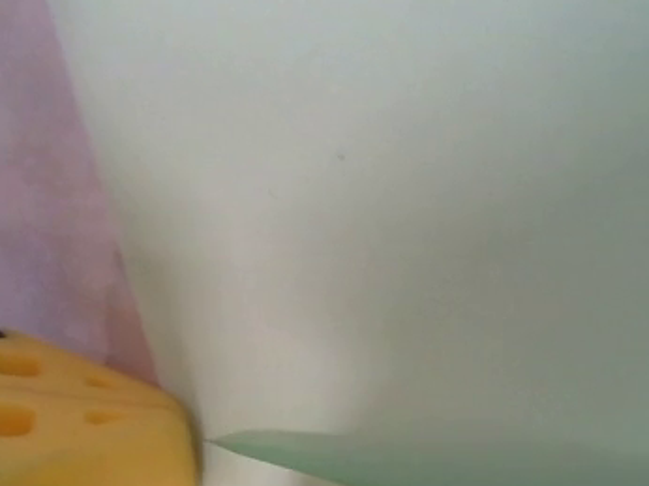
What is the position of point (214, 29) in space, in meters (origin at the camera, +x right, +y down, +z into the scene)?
(-0.014, -0.026, 0.091)

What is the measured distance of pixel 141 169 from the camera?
10.6cm

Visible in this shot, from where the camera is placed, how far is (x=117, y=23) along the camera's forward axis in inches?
4.06

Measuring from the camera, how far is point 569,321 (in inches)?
2.72

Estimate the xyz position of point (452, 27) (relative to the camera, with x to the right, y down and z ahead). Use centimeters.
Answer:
(1.2, -2.0, 7.2)

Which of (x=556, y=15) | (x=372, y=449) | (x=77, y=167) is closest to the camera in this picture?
(x=556, y=15)

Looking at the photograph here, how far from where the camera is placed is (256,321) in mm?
96

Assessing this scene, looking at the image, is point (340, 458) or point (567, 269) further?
point (340, 458)

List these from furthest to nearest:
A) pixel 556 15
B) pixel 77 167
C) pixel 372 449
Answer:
pixel 77 167, pixel 372 449, pixel 556 15

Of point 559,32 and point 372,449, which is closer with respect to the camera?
point 559,32

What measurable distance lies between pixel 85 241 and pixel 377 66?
63 mm

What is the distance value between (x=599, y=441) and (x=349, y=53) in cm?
4.6

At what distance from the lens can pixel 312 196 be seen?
0.086 meters

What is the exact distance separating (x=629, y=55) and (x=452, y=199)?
20mm

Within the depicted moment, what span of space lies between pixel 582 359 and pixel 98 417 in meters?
0.062

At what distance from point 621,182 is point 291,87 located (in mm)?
38

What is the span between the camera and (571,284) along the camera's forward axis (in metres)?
0.068

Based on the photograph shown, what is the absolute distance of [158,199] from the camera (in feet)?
0.342

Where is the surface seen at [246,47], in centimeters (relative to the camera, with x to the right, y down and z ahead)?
(-0.9, -2.3, 8.9)

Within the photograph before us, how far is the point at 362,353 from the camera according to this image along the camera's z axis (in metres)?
0.085

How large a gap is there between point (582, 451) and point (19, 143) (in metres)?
0.102

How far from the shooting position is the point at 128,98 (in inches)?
4.12

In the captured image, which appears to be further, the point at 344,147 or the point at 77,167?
the point at 77,167
